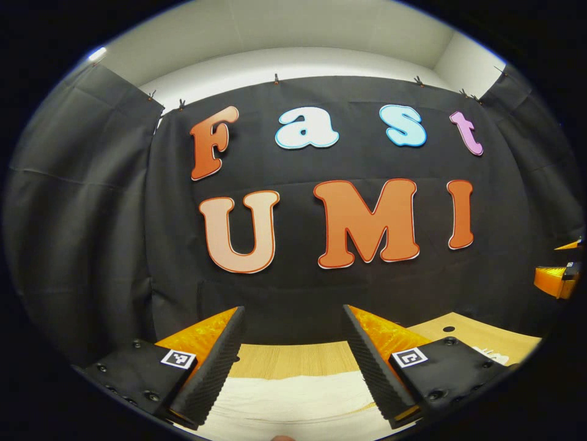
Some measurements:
3D distance between the spot at (269,286) and the spot at (187,123) (m): 0.893
shallower of the spot at (206,363) and the spot at (269,286): spot at (206,363)
range to the spot at (187,123) (m): 0.720
measured depth of the spot at (251,260) (m): 0.655
